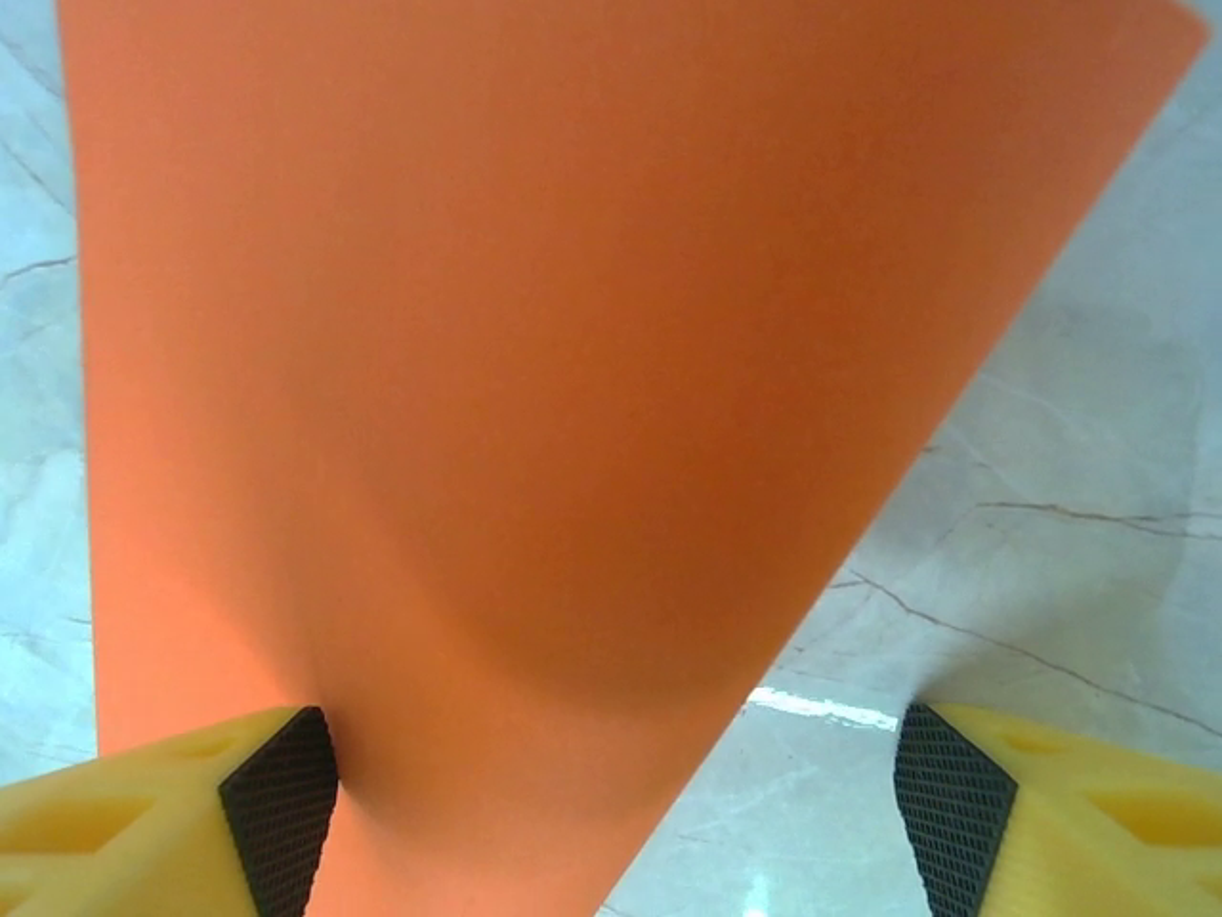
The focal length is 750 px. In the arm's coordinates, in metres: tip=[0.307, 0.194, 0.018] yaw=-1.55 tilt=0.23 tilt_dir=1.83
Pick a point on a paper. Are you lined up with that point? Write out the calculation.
Paper: at (535, 346)
Spot straight below the gripper: (620, 718)
Gap right in the image ≈ -0.008 m
Gap up in the image ≈ 0.050 m
Image right, in the arm's axes = (cos(yaw), sin(yaw)) = (cos(-1.55), sin(-1.55)) = (0.021, -1.000)
Image up, in the arm's axes = (-sin(yaw), cos(yaw)) = (1.000, 0.021)
Move = gap right * image right + gap up * image up = -0.008 * (0.021, -1.000) + 0.050 * (1.000, 0.021) = (0.050, 0.009) m
Target = tip + move = (0.307, 0.194) + (0.050, 0.009) = (0.357, 0.203) m
Length of the move = sqrt(0.050^2 + 0.009^2) = 0.051 m
Lined up (within 0.02 m)? 0.051 >= 0.02, so no
